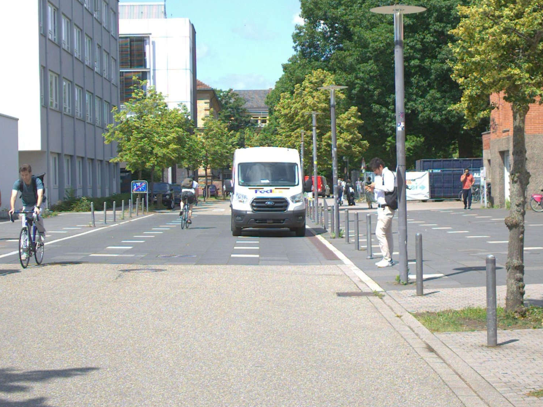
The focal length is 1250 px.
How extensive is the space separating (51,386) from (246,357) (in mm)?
2052

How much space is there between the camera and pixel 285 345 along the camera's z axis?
1126 cm

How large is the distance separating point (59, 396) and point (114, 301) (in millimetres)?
6457

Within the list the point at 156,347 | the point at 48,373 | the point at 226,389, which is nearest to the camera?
the point at 226,389

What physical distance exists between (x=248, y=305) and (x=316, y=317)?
1.41m

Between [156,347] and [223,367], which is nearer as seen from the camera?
[223,367]

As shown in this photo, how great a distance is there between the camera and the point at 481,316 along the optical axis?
528 inches

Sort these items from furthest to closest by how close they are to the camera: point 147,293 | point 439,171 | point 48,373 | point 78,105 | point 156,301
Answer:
point 439,171
point 78,105
point 147,293
point 156,301
point 48,373

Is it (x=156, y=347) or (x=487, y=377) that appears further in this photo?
(x=156, y=347)

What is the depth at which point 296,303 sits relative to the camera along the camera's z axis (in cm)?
1499

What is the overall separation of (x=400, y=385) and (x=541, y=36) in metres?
4.99

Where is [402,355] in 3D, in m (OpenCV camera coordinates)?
(1.11, 1.28, 10.60)

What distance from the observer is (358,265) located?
21230 millimetres

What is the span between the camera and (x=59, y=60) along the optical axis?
63.7 m

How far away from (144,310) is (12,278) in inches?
181

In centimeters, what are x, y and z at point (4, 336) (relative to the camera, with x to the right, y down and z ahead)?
(-249, 124, 1158)

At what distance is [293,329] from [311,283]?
4.93 meters

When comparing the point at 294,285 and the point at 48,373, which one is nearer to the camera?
the point at 48,373

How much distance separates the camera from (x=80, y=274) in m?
18.8

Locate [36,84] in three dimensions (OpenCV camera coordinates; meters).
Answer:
(-11.71, -5.88, 61.76)

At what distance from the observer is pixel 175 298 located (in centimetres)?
1536

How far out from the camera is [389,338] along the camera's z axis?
1177cm

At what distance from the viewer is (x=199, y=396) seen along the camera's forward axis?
8.62m
